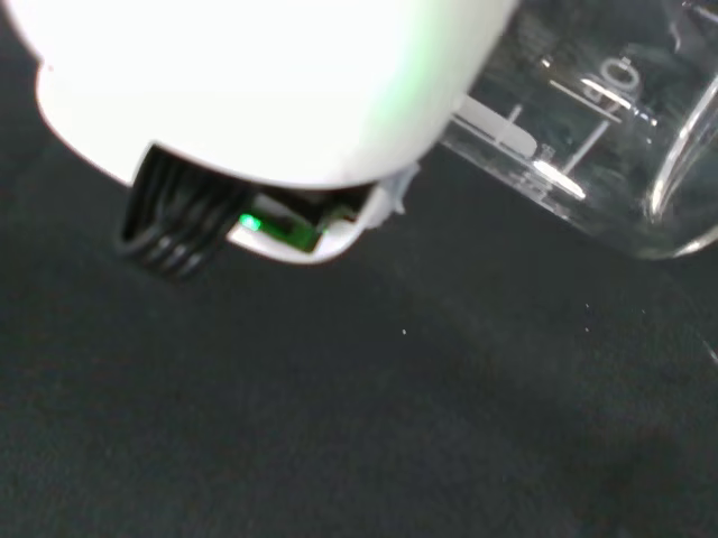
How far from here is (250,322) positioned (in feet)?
0.76

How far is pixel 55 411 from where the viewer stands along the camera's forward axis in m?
0.23

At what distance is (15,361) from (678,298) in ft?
0.72

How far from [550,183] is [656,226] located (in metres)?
0.04

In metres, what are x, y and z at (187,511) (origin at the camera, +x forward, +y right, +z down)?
(0.220, -0.055, 0.077)

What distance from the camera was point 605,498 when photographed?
0.21 meters

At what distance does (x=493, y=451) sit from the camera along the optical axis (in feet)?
0.71

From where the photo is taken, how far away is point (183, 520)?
8.63 inches

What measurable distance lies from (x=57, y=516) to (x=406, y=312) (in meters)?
0.13

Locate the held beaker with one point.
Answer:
(595, 124)

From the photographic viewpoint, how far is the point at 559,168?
0.22m

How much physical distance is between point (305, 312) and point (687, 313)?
12.3 cm

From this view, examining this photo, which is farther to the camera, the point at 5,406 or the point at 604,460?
the point at 5,406

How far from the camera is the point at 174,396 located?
22.9 cm

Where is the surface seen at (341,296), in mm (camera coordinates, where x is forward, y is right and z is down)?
(231, -7, 9)

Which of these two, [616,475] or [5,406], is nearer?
[616,475]

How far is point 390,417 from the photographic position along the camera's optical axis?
0.725ft
